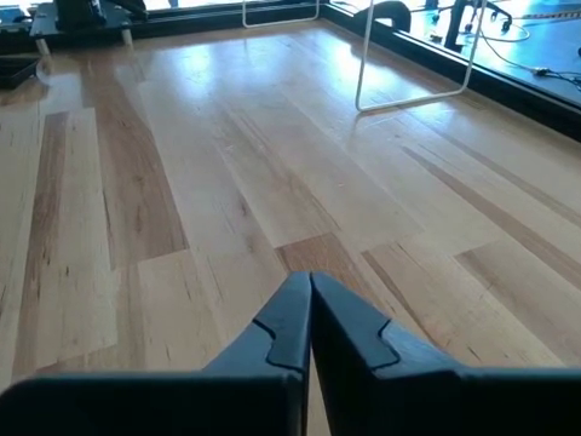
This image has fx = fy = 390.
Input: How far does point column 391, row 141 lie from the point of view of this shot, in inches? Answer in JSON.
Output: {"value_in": 12.9}
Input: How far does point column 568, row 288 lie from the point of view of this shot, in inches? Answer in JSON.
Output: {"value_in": 8.2}
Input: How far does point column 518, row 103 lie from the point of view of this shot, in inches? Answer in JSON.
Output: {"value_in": 14.7}
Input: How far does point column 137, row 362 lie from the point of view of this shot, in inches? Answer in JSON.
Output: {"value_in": 6.7}
